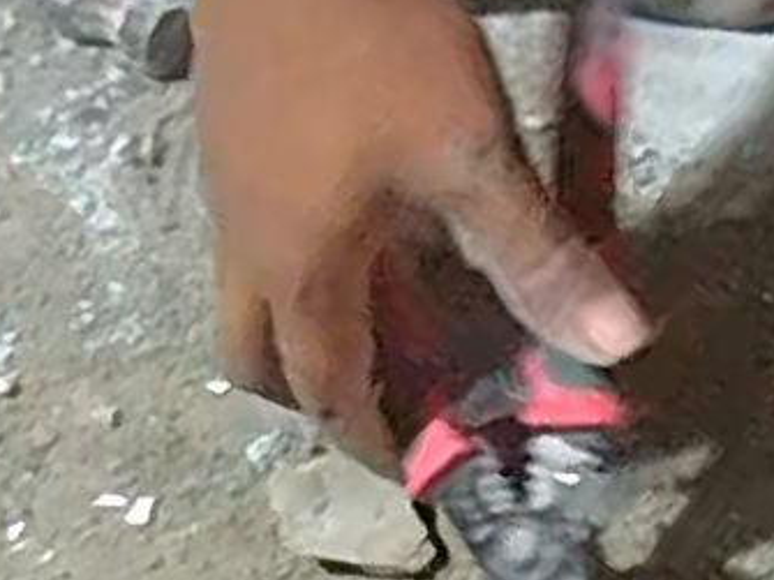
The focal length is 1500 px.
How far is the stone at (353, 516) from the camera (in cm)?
41.7
